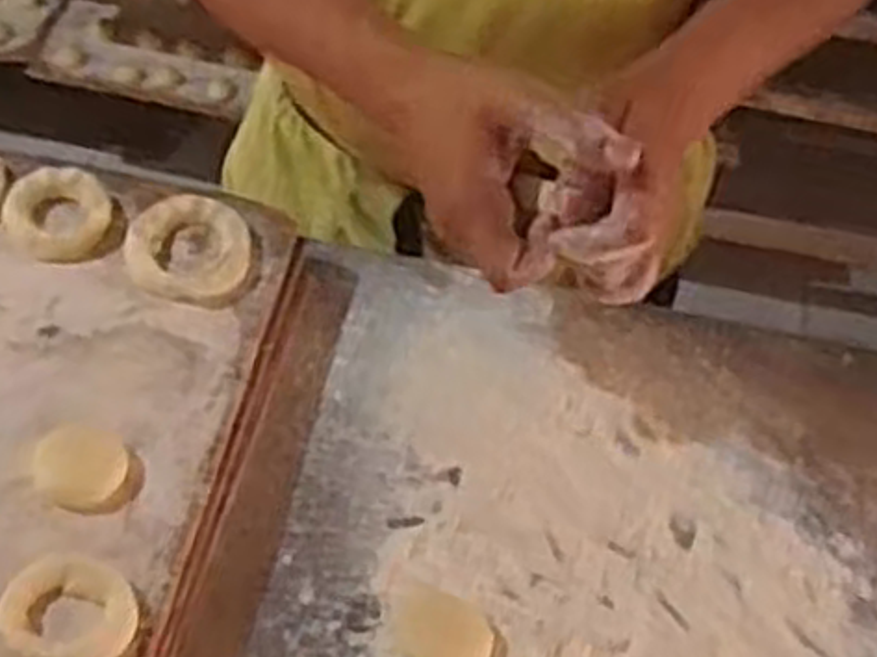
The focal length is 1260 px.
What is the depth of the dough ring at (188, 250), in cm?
73.3
